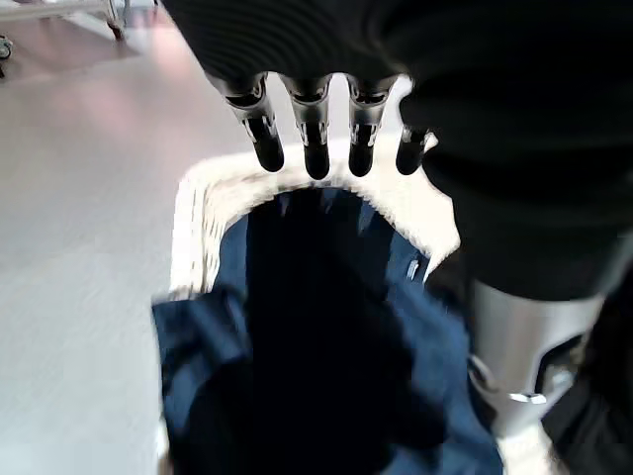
How much more distant than pixel <585, 320> is pixel <111, 195>? Approx. 63.0 cm.
What's the distance from my viewpoint to pixel <379, 95>? Approx. 13.4 cm.
If I drew a straight line from pixel <111, 195> to pixel <490, 444>, how long would it be? Approx. 81.2 cm.
